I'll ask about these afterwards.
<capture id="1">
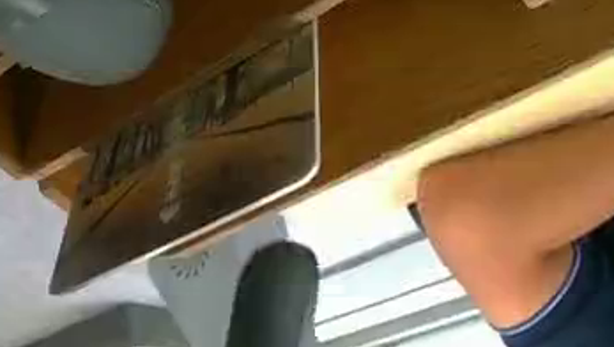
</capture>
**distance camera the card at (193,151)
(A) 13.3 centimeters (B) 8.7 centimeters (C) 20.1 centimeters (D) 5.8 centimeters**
A

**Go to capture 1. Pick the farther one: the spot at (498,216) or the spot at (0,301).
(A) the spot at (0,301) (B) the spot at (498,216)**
A

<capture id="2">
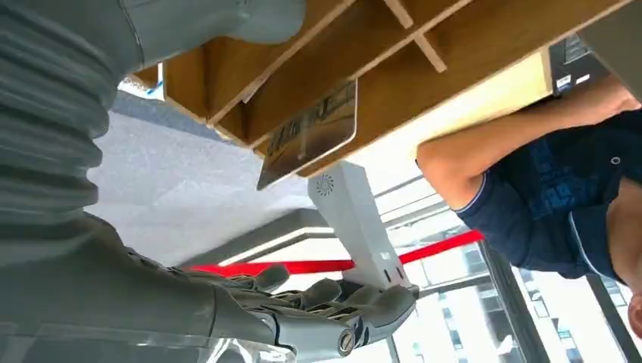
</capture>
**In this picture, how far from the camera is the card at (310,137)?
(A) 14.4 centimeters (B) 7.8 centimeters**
A

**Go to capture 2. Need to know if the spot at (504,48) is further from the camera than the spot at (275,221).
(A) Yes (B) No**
B

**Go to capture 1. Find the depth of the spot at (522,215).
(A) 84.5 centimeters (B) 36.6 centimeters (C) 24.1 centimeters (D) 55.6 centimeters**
D

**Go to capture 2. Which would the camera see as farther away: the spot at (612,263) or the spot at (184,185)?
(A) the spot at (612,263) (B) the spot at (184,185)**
B

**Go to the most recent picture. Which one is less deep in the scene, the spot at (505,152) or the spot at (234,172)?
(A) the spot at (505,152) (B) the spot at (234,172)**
A

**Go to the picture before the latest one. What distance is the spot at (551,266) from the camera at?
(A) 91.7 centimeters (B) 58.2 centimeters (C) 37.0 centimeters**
B

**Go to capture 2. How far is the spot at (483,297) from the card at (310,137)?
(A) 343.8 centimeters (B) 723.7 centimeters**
A

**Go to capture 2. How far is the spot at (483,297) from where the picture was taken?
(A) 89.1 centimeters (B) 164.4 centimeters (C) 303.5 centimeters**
C

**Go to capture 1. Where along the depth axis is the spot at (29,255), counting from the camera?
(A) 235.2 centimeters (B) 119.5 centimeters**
A

